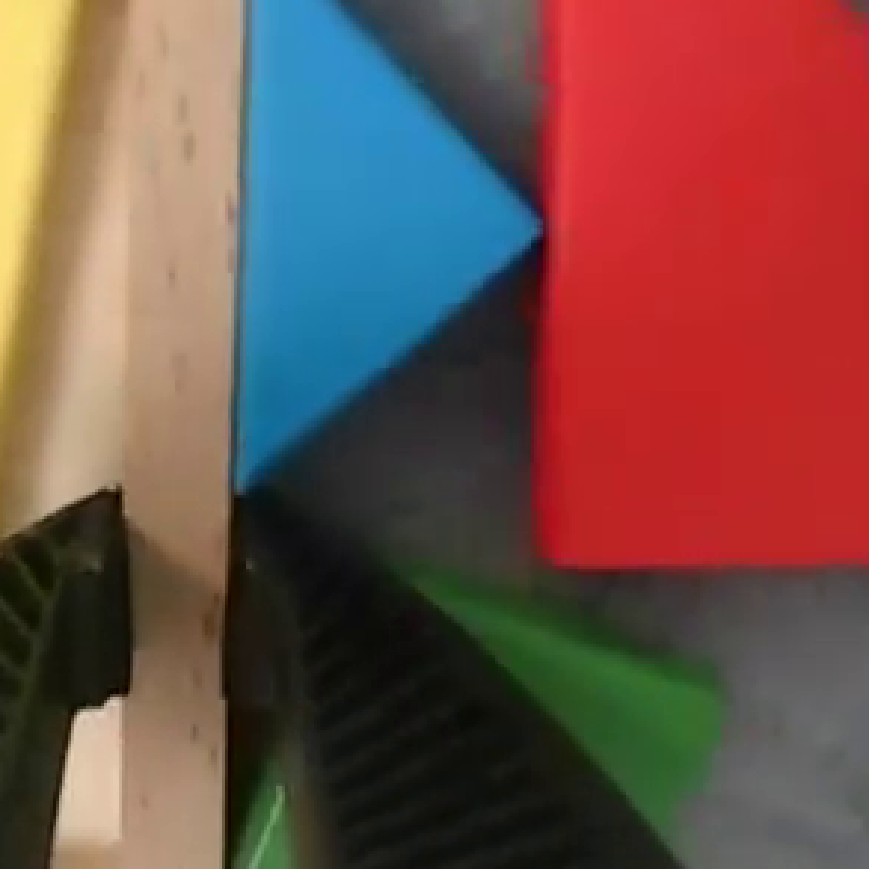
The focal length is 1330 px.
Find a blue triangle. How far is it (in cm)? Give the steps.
Location: (375, 229)
Endpoints: (245, 204), (533, 214)
Apparent size = √((533 − 245)² + (214 − 204)²) = 288 px
Physical size ≈ 2.3 cm
Depth = focal length × physical size / apparent size = 1330 × 2.3 / 288 = 10.6 cm
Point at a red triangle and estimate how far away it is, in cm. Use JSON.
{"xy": [823, 348], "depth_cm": 11.0}
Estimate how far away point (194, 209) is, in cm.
11.2
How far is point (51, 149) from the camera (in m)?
0.112
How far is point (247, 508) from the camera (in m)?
0.117
